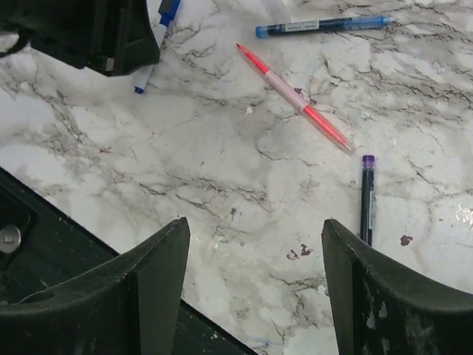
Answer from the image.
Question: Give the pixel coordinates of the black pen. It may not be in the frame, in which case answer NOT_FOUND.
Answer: (368, 198)

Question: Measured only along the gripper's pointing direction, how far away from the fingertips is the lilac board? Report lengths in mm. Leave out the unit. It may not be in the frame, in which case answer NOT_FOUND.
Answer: NOT_FOUND

